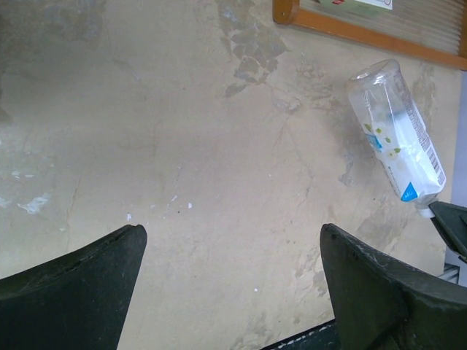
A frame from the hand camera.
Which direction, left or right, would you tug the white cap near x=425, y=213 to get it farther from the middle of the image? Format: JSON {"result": "right"}
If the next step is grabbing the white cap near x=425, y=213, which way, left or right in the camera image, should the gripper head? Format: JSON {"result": "right"}
